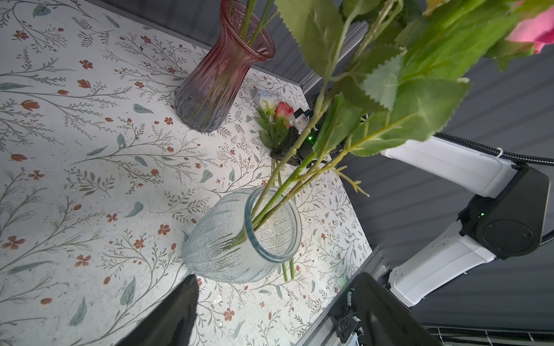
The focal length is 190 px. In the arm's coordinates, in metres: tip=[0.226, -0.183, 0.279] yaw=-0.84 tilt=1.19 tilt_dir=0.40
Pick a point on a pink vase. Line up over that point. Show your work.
Pink vase: pixel (205, 97)
Spot straight below the gripper: (151, 306)
Offset right in the image ≈ -0.028 m (measured in the arm's xy plane; from this camera angle, the point appears right of the landing spot)
Offset up in the image ≈ 0.298 m
Image right, in the arm's axes = (cos(yaw), sin(yaw)) = (cos(-0.84), sin(-0.84)) = (0.667, -0.745)
Image up, in the arm's axes = (-sin(yaw), cos(yaw)) = (0.745, 0.667)
Move = offset right × image right + offset up × image up = -0.028 × (0.667, -0.745) + 0.298 × (0.745, 0.667) = (0.203, 0.220) m
Target = tip + move = (0.226, -0.183) + (0.203, 0.220) = (0.429, 0.037) m
Distance to move = √(0.203² + 0.220²) = 0.299 m
Lined up already (within 0.02 m)? 0.299 ≥ 0.02, so no
